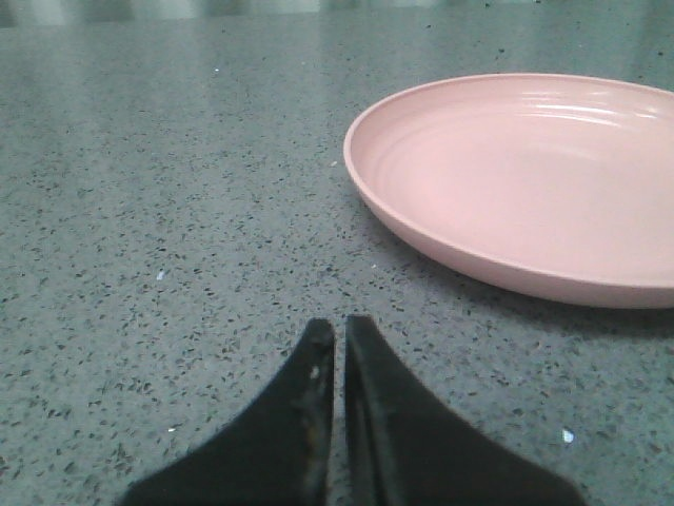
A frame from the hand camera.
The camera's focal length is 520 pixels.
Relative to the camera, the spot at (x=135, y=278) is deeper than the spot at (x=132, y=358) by 0.03 m.
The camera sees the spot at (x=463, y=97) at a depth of 0.31 m.
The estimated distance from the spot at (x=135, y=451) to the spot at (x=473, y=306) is 0.12 m.
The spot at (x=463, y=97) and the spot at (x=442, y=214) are 0.11 m apart.
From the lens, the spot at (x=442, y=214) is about 0.24 m away.
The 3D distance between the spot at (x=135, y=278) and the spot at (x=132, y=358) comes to 0.04 m.
